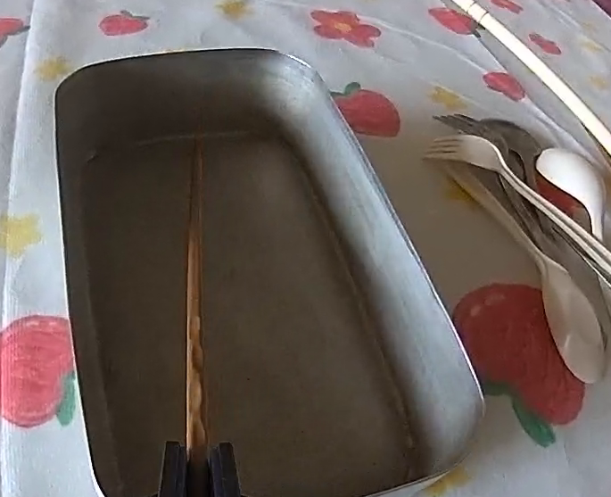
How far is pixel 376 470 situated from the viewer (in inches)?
7.81

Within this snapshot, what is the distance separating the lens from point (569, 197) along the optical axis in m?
0.324

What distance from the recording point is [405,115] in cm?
34.0

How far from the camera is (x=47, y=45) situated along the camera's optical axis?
1.083 ft

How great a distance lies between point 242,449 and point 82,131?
6.40 inches

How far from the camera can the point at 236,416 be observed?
20.0cm

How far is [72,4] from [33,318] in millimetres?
282

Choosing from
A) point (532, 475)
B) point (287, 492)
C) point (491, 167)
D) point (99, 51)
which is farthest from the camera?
point (99, 51)

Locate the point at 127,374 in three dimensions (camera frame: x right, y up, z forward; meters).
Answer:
(-0.068, -0.048, 0.200)

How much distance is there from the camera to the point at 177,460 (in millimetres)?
105

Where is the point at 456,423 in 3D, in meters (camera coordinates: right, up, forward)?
(0.053, -0.057, 0.175)

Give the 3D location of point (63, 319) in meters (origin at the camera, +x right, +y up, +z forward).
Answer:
(-0.099, -0.028, 0.209)

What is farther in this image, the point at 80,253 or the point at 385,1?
the point at 385,1

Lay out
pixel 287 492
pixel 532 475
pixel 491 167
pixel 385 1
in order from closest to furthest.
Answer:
pixel 287 492
pixel 532 475
pixel 491 167
pixel 385 1

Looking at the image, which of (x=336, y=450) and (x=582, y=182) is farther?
(x=582, y=182)

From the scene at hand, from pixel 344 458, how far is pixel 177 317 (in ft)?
0.291

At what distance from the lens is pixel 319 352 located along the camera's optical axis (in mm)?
225

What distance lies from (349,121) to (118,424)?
0.718 ft

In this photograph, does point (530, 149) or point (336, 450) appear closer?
point (336, 450)

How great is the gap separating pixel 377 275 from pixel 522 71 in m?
0.298

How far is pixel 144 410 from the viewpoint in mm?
193

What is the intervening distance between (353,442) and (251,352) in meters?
0.055

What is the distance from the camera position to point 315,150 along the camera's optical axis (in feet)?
0.880
